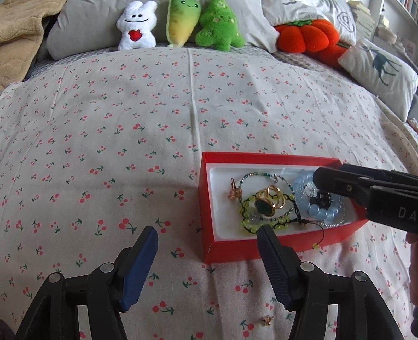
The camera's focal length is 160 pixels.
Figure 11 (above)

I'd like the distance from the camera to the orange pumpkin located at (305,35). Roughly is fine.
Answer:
22 in.
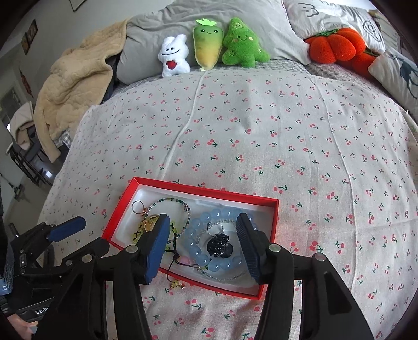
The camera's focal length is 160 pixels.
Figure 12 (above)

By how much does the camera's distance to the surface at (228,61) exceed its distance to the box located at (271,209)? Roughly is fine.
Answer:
12 in.
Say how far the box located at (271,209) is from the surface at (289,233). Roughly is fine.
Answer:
2 in.
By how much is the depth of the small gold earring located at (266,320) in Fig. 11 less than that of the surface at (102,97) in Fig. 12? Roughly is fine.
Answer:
20 in.
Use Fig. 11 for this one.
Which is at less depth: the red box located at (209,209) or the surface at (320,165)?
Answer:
The red box located at (209,209).
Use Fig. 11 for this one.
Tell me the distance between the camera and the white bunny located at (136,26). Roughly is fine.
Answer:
16 in.
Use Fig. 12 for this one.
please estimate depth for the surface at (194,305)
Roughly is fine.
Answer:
5 in.
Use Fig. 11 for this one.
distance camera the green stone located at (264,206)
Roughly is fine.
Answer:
6 in.
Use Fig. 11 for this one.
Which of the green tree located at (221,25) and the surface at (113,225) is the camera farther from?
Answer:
The green tree located at (221,25).
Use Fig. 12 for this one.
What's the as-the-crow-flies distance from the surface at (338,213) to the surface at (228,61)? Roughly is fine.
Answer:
22 in.
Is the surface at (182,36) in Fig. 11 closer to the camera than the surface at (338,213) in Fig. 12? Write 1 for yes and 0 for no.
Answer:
0
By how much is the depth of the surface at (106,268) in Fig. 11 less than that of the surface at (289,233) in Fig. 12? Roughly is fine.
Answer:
4 in.
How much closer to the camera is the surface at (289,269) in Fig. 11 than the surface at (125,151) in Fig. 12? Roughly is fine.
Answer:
10 in.
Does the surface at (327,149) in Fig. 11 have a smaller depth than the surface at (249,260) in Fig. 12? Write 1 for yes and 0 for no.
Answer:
0
